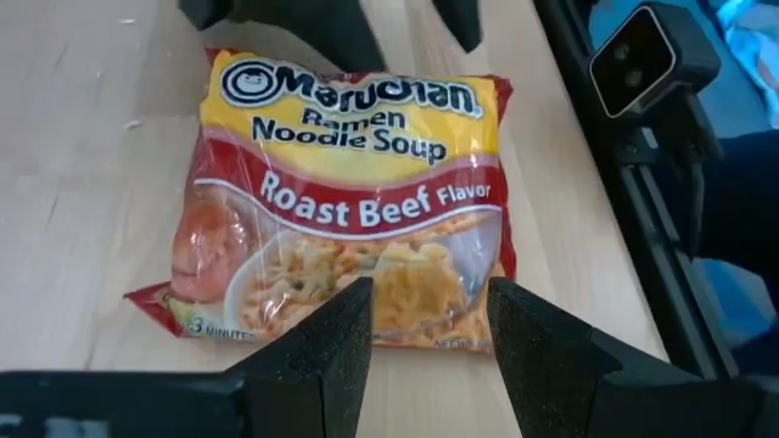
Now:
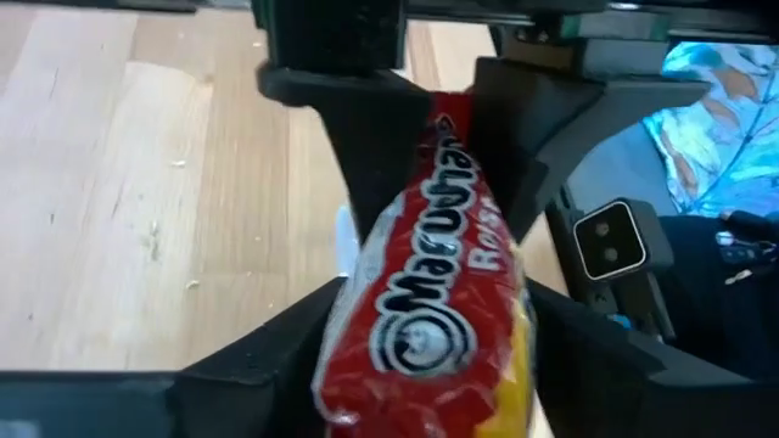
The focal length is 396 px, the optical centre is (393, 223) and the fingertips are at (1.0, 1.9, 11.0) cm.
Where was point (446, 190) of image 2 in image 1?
out of view
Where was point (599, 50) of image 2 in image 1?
out of view
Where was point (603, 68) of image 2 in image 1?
out of view
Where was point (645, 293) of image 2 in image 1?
[682, 115]
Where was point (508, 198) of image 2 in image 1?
out of view
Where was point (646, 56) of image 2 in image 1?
out of view
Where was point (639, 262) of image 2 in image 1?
[667, 71]
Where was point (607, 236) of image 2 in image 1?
[628, 57]
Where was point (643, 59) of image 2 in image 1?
out of view
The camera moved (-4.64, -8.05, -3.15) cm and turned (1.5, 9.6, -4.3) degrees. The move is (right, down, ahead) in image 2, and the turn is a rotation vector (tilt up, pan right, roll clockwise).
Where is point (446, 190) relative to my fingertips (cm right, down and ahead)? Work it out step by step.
In image 1: out of view, so can't triangulate
Depth ≈ 9.3 cm
Right of the camera = (x - centre x) × depth / focal length = (446 - 393) × 9.3 / 396 = 1.2 cm
Down from the camera = (y - centre y) × depth / focal length = (190 - 223) × 9.3 / 396 = -0.8 cm
Offset = (right, down, depth) - fingertips = (1.2, -0.8, 9.3) - (1.0, 1.9, 11.0) = (0.2, -2.7, -1.7) cm
Between the fingers? no
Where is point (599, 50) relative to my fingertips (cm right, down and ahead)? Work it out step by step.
In image 1: out of view, so can't triangulate
Depth ≈ 9.1 cm
Right of the camera = (x - centre x) × depth / focal length = (599 - 393) × 9.1 / 396 = 4.7 cm
Down from the camera = (y - centre y) × depth / focal length = (50 - 223) × 9.1 / 396 = -4.0 cm
Offset = (right, down, depth) - fingertips = (4.7, -4.0, 9.1) - (1.0, 1.9, 11.0) = (3.7, -5.9, -1.9) cm
Between the fingers? no
